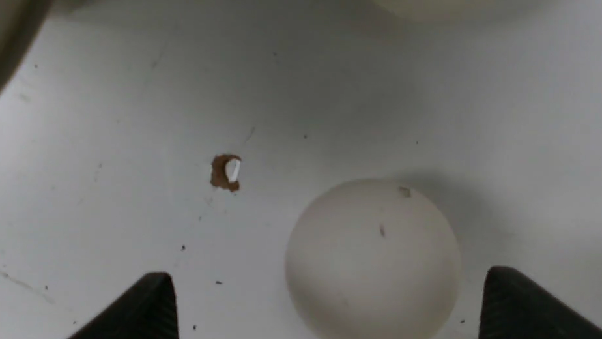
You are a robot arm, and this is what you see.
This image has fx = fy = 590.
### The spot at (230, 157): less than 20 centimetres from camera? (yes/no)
Yes

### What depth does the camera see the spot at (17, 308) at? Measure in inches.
6.4 inches

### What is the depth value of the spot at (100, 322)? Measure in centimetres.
9.4 centimetres

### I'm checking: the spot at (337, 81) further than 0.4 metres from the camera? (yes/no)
No

